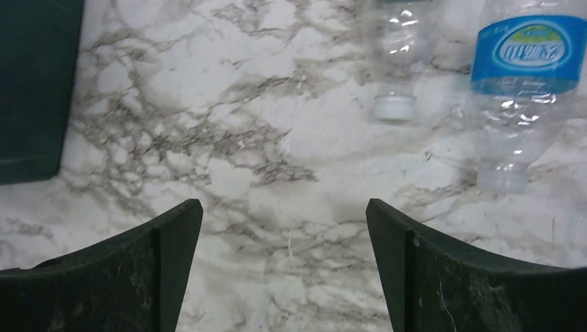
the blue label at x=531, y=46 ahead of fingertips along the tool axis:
3.9 inches
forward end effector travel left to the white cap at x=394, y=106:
4.4 inches
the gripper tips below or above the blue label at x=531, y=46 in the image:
below
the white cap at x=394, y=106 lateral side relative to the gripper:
right
